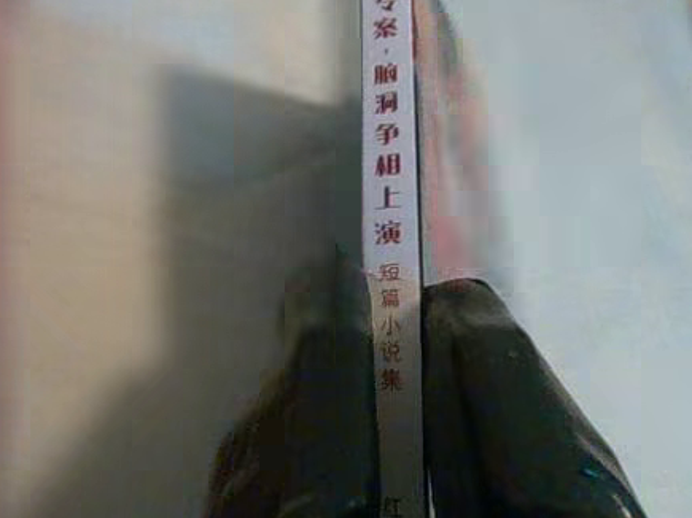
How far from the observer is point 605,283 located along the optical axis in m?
0.294

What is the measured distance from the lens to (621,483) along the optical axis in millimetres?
63

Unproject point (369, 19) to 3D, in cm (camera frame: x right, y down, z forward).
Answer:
(0.4, -3.9, 10.3)

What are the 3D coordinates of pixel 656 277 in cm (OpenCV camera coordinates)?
(15.6, 0.9, 32.6)

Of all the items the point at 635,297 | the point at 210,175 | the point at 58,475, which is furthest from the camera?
the point at 635,297

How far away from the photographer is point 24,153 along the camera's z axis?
0.150 meters

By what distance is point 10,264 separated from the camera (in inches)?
5.40

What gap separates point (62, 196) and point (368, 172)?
90mm

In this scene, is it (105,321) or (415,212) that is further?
(105,321)

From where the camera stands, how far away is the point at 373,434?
0.066 metres

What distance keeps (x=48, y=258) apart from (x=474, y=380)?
0.355 ft

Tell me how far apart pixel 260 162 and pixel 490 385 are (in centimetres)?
13.4

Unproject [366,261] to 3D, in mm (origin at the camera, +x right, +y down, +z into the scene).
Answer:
(3, 0, 90)

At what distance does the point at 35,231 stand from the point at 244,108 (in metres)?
0.078

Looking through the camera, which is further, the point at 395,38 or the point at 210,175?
the point at 210,175

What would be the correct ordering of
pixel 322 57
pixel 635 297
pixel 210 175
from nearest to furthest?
pixel 210 175, pixel 322 57, pixel 635 297

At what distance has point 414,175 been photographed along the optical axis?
93mm

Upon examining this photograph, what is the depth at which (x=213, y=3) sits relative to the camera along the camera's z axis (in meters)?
0.216

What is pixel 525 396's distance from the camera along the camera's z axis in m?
0.068

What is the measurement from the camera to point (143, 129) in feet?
0.567

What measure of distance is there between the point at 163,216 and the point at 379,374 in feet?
0.313

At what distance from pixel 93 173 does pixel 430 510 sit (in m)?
0.118

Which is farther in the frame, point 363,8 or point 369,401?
point 363,8
